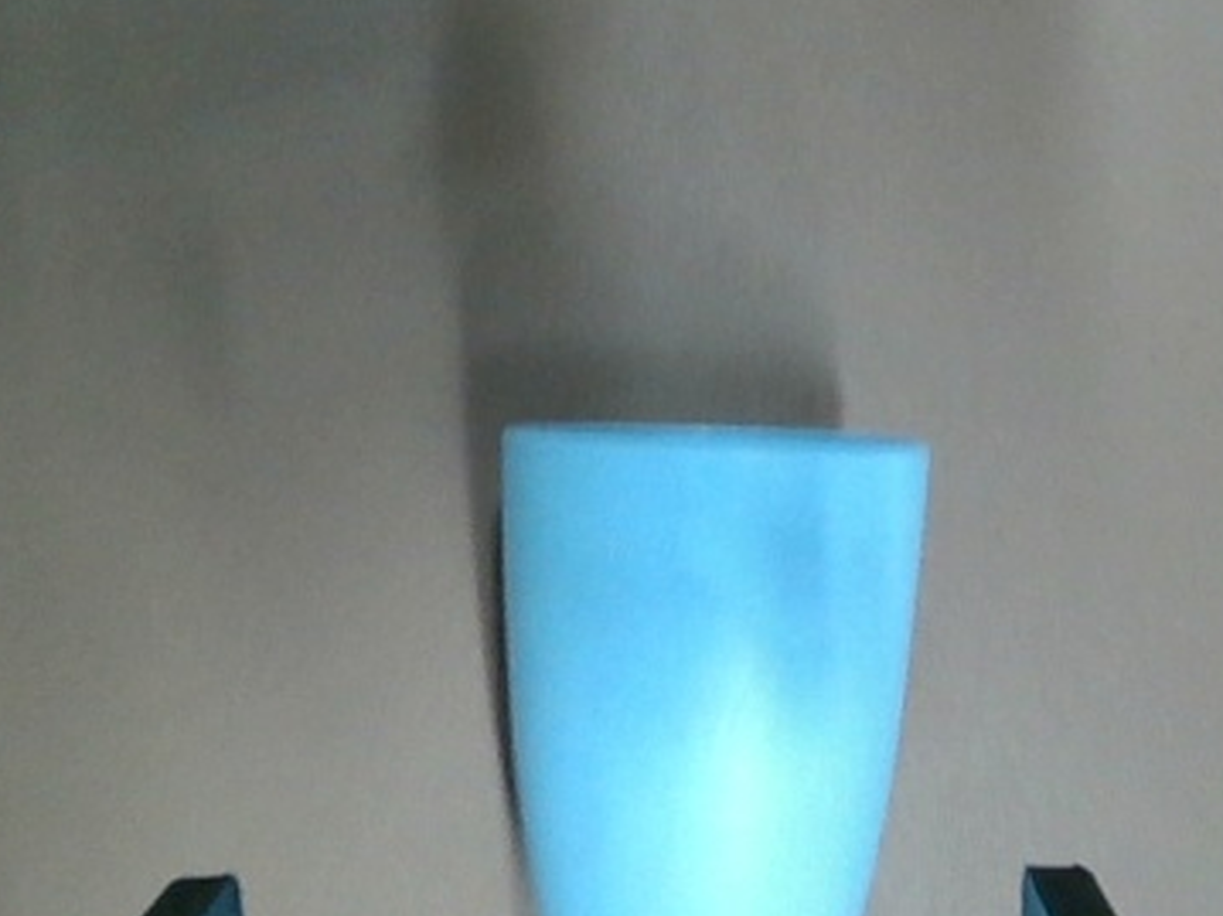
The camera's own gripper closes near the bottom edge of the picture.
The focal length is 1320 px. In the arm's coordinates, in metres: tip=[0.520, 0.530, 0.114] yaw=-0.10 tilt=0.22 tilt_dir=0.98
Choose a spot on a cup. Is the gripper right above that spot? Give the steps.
Cup: at (720, 720)
Spot straight below the gripper: (620, 800)
Error right in the picture ≈ 0.016 m
Error up in the picture ≈ 0.014 m
Picture right, in the arm's axes = (cos(yaw), sin(yaw)) = (cos(-0.10), sin(-0.10)) = (0.995, -0.100)
Picture up, in the arm's axes = (-sin(yaw), cos(yaw)) = (0.100, 0.995)
Move = error right × picture right + error up × picture up = 0.016 × (0.995, -0.100) + 0.014 × (0.100, 0.995) = (0.017, 0.012) m
New position = tip + move = (0.520, 0.530) + (0.017, 0.012) = (0.537, 0.542) m
Distance to move = √(0.017² + 0.012²) = 0.021 m
Lined up (within 0.02 m)? 0.021 ≥ 0.02, so no
